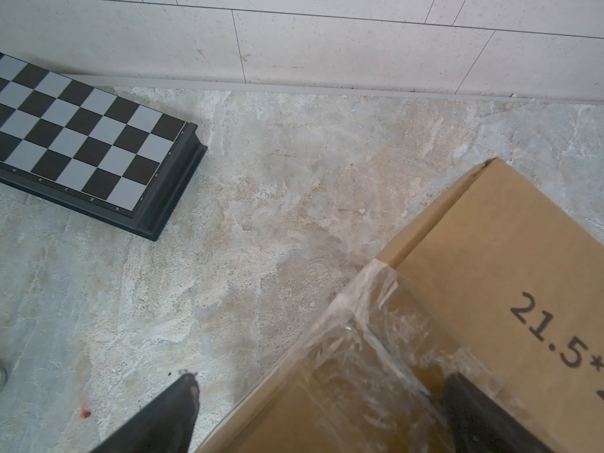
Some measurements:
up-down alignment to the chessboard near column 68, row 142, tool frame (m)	0.057 up
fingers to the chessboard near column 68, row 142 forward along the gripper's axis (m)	0.221
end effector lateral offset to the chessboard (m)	0.258 to the left
